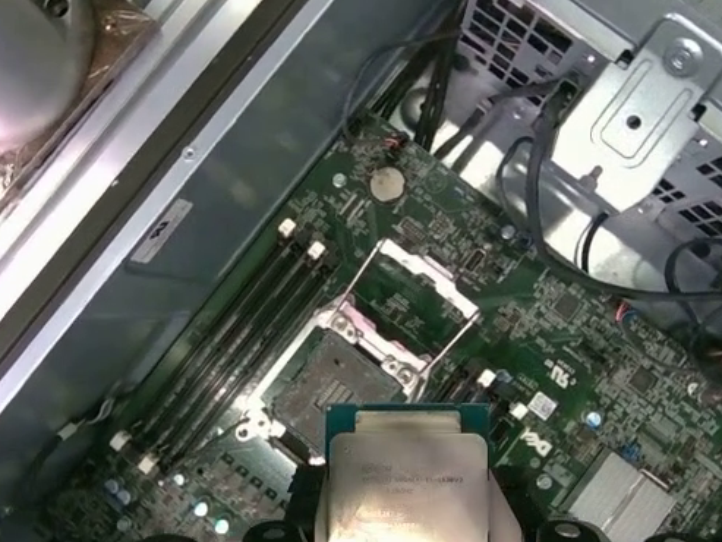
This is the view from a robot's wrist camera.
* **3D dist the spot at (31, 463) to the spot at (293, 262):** 6.3 inches
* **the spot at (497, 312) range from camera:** 12.9 inches
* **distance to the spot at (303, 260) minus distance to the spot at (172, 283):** 2.1 inches
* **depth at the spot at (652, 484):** 12.2 inches
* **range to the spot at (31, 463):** 10.9 inches
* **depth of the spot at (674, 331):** 13.1 inches
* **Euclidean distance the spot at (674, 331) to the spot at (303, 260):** 8.6 inches
